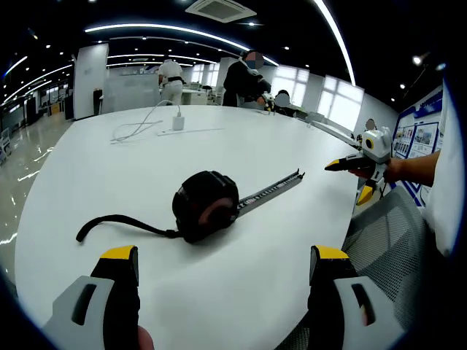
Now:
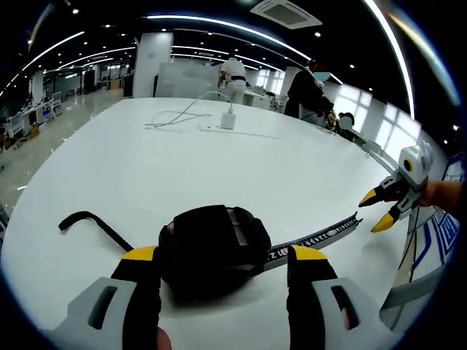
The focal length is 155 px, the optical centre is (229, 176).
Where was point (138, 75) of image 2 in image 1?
[77, 94]
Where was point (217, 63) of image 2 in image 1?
[152, 66]
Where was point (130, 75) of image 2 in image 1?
[69, 95]
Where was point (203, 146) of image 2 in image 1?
[166, 147]
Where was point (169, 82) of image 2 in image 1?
[112, 96]
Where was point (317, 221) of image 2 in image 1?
[268, 181]
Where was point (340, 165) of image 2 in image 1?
[281, 140]
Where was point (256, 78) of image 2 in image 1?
[191, 74]
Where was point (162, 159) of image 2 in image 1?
[138, 164]
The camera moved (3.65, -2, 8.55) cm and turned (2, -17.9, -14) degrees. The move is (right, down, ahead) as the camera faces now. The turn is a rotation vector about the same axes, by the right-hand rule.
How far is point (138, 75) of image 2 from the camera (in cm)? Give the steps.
In image 1: (77, 94)
Lens distortion: too large to triangulate
Estimated depth ≈ 277.3 cm
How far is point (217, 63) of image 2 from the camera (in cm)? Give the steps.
In image 1: (152, 66)
Lens distortion: too large to triangulate
Estimated depth ≈ 496.2 cm
